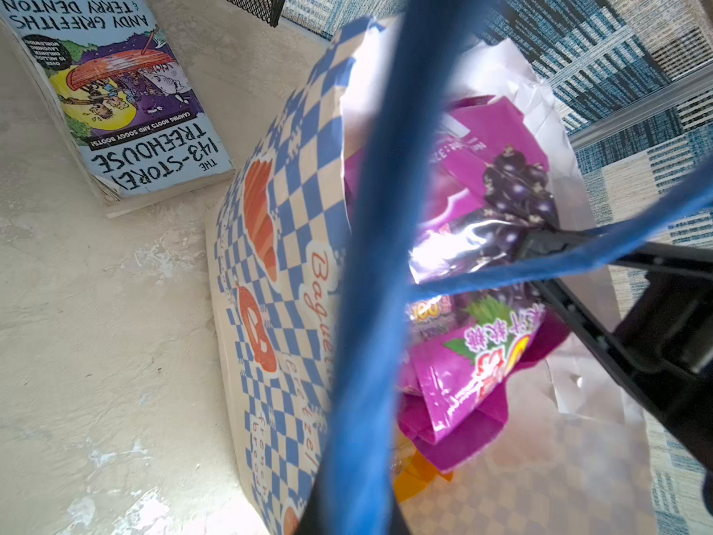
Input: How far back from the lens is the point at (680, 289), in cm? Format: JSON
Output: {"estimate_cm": 12.2}
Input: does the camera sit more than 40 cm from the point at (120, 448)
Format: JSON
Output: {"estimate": false}
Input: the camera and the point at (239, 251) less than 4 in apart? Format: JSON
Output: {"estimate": false}
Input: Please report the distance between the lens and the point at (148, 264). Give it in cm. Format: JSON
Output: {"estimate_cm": 29.3}
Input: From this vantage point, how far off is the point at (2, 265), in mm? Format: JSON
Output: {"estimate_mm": 239}
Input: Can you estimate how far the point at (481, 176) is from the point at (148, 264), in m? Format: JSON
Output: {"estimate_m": 0.308}
